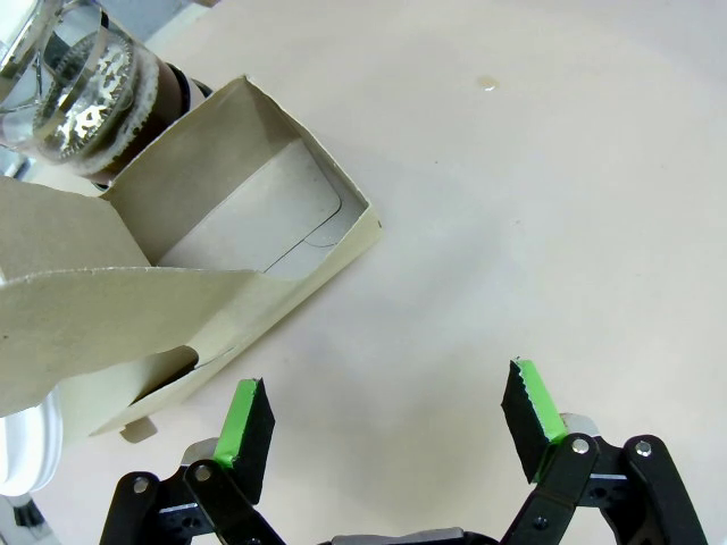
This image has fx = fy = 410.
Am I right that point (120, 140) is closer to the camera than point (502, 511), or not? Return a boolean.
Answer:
true
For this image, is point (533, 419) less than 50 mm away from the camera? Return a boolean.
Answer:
false
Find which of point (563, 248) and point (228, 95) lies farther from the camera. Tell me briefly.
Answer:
Of the two, point (563, 248) and point (228, 95), the farther is point (563, 248).
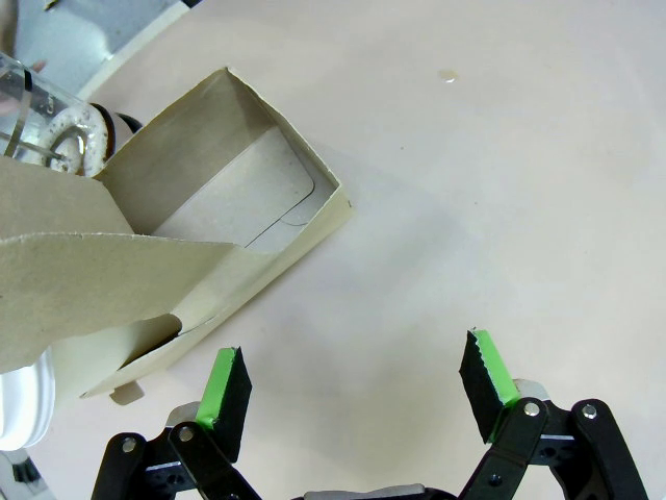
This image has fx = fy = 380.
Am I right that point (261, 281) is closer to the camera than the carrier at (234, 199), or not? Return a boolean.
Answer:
true
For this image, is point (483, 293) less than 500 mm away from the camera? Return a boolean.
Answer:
true
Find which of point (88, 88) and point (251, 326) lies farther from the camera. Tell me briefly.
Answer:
Of the two, point (88, 88) and point (251, 326), the farther is point (88, 88).
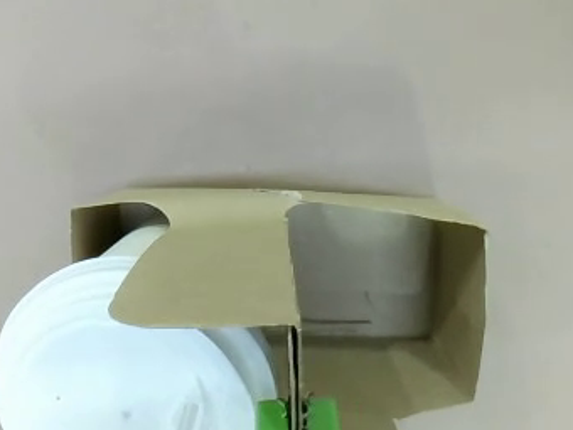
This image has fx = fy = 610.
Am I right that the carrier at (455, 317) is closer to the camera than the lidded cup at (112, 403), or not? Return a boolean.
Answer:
false
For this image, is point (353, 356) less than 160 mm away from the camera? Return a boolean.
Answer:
false
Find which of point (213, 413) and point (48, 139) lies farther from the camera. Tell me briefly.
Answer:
Of the two, point (213, 413) and point (48, 139), the farther is point (48, 139).
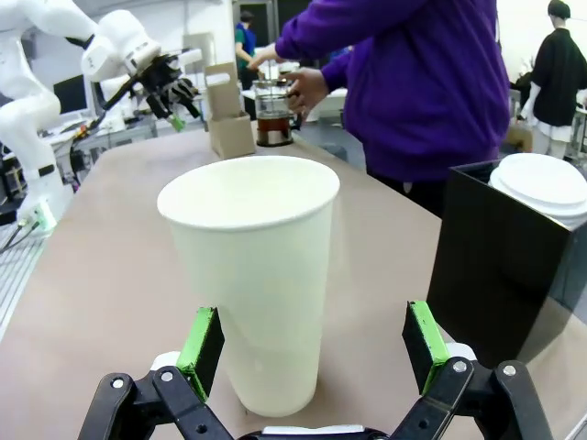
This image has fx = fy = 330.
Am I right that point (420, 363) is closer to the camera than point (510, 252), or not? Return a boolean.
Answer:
true
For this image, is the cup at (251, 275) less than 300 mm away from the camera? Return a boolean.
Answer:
true
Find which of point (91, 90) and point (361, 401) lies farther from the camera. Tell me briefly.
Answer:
Of the two, point (91, 90) and point (361, 401), the farther is point (91, 90).
